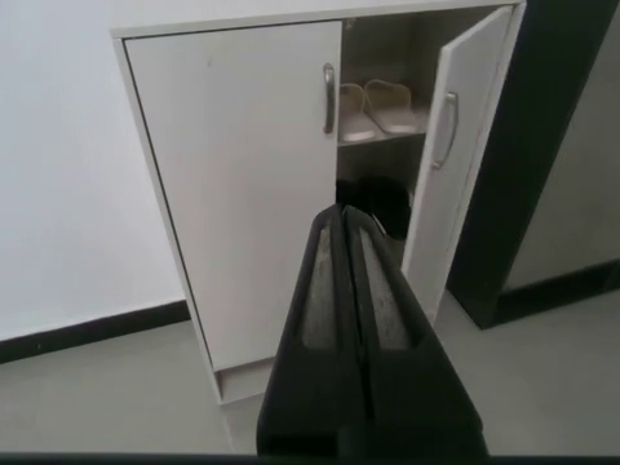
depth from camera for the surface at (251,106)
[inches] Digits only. 18.6
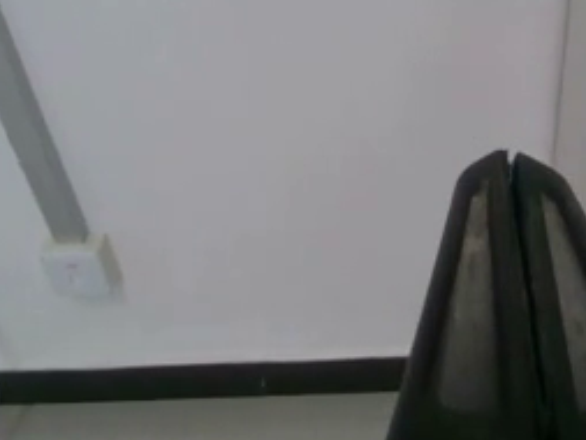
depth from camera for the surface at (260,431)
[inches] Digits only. 39.2
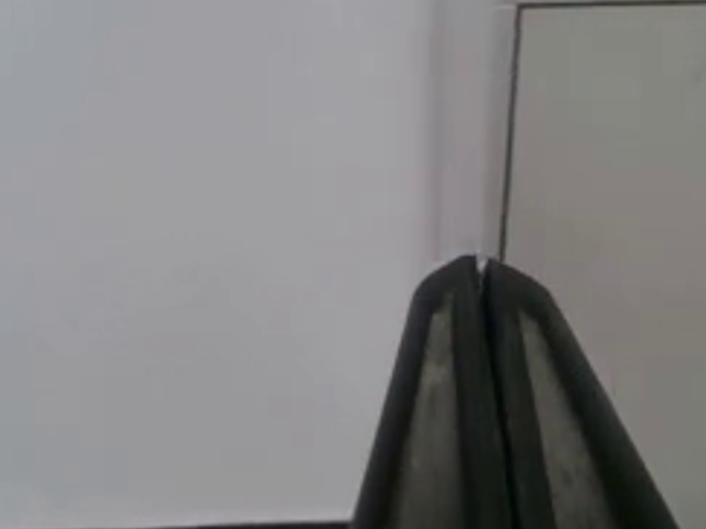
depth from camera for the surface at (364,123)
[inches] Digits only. 27.2
